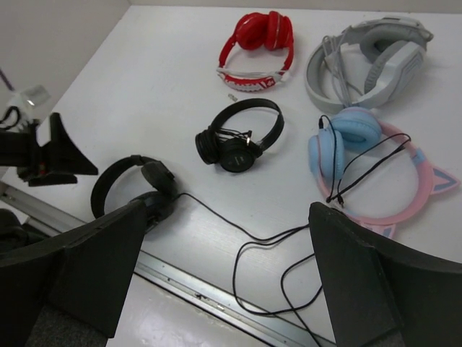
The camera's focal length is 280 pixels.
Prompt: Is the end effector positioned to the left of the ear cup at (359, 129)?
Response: yes

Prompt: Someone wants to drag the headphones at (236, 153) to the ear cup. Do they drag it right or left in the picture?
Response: right

